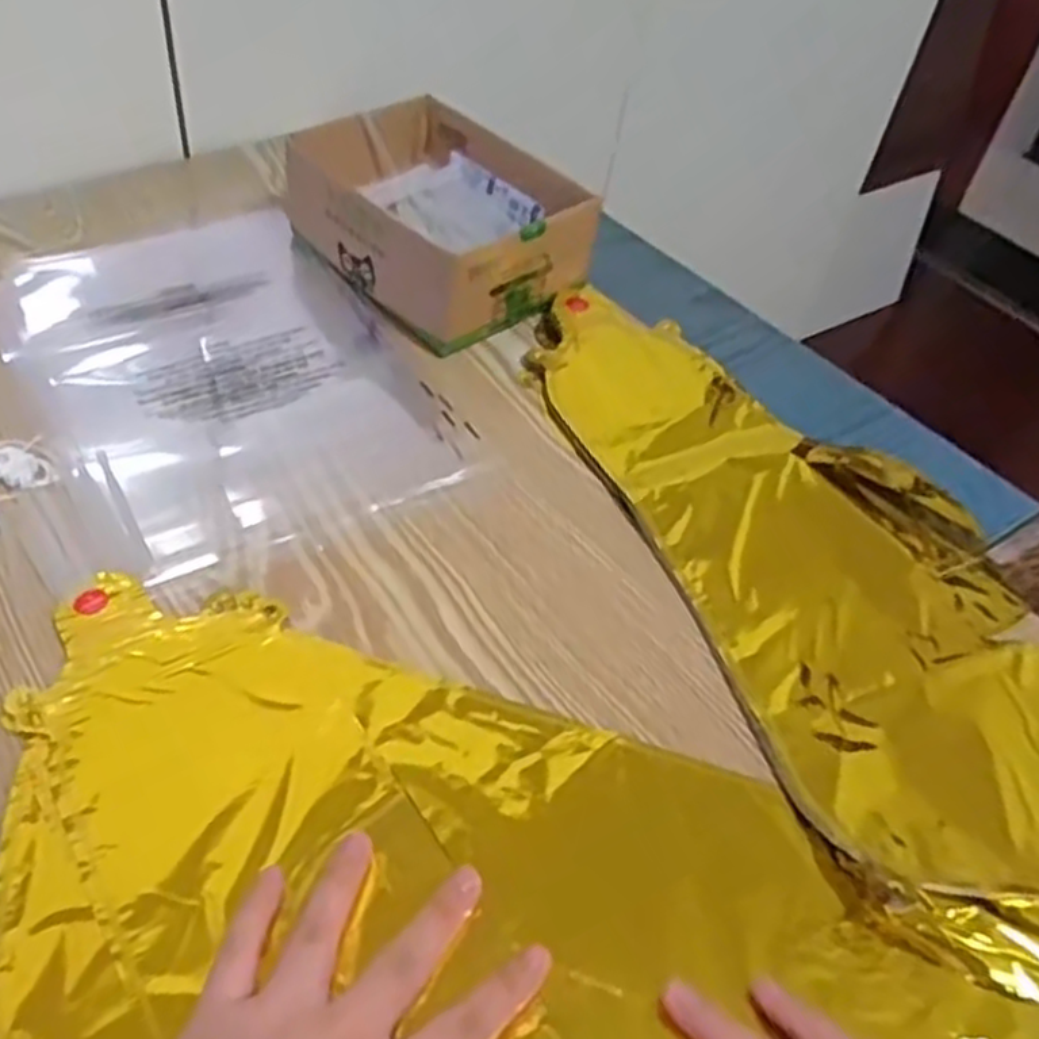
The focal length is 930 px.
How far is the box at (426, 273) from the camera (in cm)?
61.5
